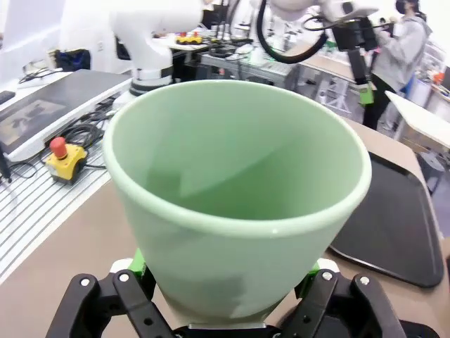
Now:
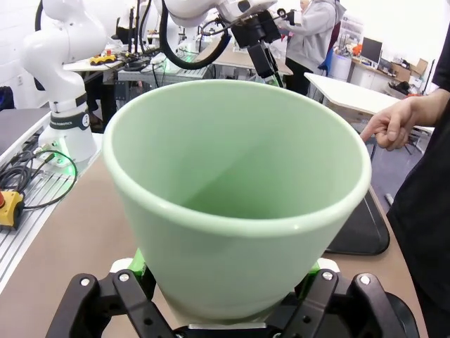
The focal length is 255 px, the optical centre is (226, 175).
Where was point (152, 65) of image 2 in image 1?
[238, 54]
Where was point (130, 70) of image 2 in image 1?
[214, 56]
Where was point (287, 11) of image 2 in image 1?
[387, 22]
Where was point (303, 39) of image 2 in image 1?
[390, 56]
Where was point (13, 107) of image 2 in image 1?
[89, 69]
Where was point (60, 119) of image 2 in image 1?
[140, 86]
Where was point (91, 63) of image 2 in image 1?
[177, 41]
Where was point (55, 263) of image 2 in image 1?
[110, 224]
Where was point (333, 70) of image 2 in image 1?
[413, 94]
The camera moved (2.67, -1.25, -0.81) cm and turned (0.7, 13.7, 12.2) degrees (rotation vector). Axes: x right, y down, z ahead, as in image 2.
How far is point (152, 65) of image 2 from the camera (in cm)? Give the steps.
In image 1: (238, 54)
Lens distortion: too large to triangulate
Depth ≈ 152.0 cm
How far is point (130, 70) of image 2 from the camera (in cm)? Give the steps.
In image 1: (214, 56)
Lens distortion: too large to triangulate
Depth ≈ 155.1 cm
